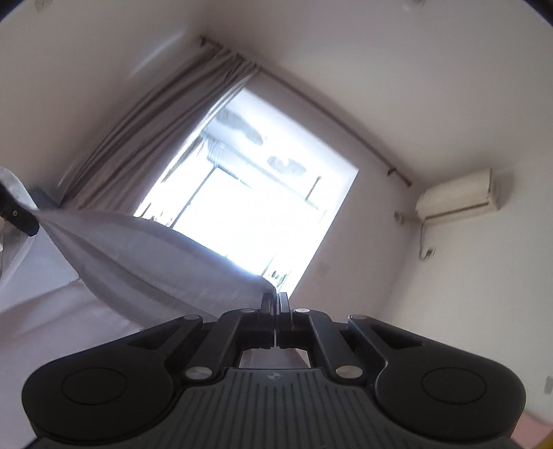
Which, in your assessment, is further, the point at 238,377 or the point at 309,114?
the point at 309,114

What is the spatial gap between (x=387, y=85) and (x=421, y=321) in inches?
65.09

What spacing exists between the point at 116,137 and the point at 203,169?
2042 millimetres

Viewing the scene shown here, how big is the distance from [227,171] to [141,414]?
366.2 cm

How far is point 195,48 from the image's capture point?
1.711 meters

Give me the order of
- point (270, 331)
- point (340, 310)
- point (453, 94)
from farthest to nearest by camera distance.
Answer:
point (340, 310) → point (453, 94) → point (270, 331)

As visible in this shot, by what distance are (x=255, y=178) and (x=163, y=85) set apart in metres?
1.988

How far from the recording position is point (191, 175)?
3.375m

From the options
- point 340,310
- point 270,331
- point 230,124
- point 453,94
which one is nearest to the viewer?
point 270,331

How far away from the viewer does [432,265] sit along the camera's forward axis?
170.6 centimetres

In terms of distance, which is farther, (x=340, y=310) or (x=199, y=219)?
(x=199, y=219)

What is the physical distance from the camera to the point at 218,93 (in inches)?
65.90

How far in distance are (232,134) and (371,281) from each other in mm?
2458

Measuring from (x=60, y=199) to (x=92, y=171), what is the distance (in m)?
0.302

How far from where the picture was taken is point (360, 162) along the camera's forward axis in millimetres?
2068

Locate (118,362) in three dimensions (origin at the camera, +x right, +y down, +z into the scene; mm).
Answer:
(-44, 35, 57)

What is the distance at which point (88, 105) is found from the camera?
1.219 meters

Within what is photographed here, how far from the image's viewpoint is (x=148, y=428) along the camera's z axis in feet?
0.126

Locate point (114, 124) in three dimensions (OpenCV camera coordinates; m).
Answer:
(-1.158, -0.818, 1.471)

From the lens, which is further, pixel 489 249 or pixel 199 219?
pixel 199 219

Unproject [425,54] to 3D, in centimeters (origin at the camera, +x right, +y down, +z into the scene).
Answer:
(90.3, -110.0, 105.0)

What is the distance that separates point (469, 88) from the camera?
1.043 m

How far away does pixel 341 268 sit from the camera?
1.903 m
